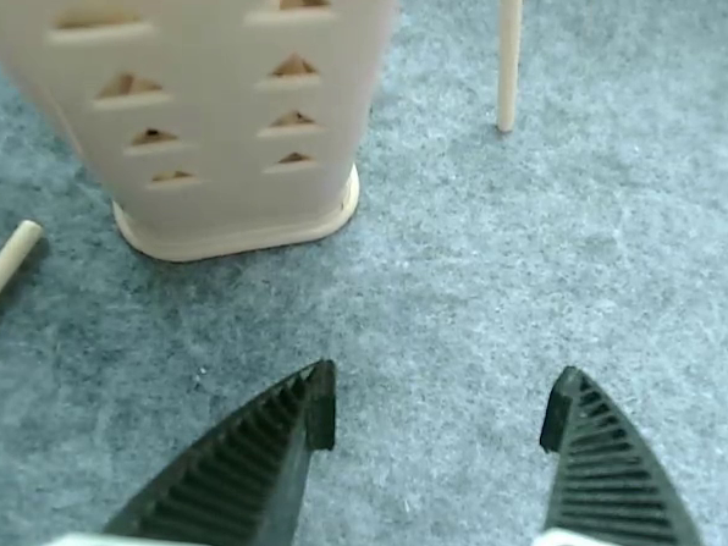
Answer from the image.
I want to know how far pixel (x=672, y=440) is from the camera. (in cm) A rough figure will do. 17
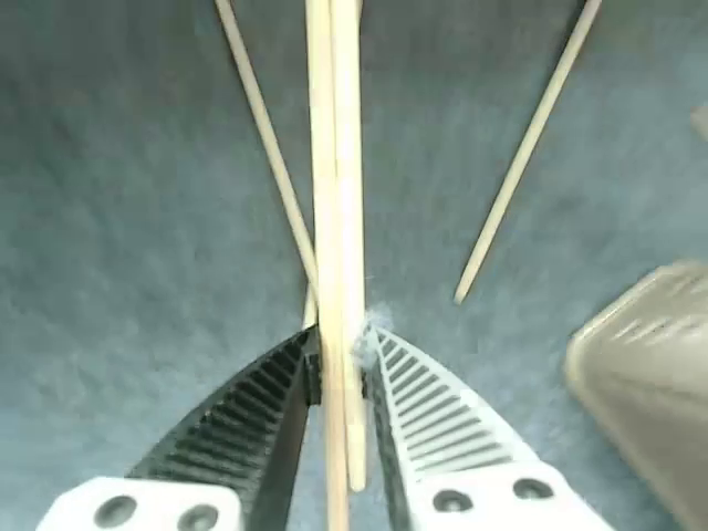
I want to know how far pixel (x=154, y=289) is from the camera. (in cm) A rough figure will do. 24
